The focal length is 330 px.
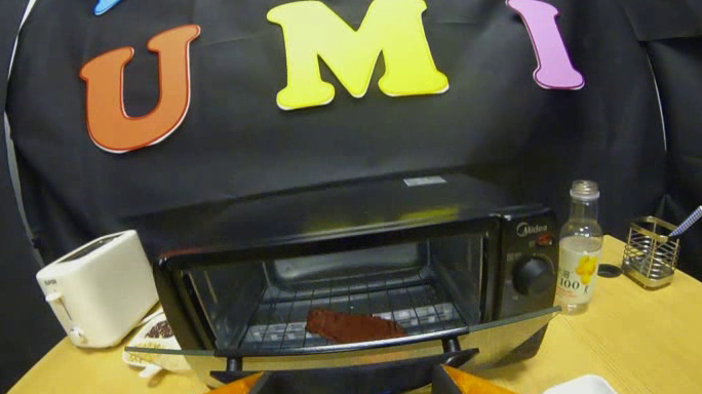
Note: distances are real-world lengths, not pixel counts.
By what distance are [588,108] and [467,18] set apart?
14.17 inches

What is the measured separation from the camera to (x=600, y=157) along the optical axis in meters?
0.612

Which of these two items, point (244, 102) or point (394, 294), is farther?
point (244, 102)

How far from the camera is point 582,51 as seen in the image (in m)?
0.579

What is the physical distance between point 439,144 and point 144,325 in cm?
65.7

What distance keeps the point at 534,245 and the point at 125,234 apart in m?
0.603

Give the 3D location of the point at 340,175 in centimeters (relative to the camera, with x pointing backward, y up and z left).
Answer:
(-61.9, 4.6, 2.0)

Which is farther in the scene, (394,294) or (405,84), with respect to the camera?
(405,84)

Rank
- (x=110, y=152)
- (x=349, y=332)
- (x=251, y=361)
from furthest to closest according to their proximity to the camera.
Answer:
(x=110, y=152) > (x=349, y=332) > (x=251, y=361)

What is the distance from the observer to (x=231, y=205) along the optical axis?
0.605 metres

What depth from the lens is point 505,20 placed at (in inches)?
23.06

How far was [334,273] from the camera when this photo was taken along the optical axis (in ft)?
1.468

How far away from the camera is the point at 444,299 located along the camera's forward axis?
0.353m

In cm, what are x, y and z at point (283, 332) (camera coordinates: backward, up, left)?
(-32.7, -16.8, 7.5)

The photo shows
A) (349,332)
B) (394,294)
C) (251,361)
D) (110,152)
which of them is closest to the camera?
(251,361)

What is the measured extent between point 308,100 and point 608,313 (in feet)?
2.107

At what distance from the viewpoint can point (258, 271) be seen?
0.415 m

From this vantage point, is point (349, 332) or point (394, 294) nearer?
point (349, 332)

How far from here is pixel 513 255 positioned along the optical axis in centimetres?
22.4

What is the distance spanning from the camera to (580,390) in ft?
0.594

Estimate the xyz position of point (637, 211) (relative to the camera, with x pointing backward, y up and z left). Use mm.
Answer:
(-623, -12, -758)

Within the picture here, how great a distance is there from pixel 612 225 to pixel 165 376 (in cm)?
97.2

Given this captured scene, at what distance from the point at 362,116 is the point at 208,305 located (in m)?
0.477
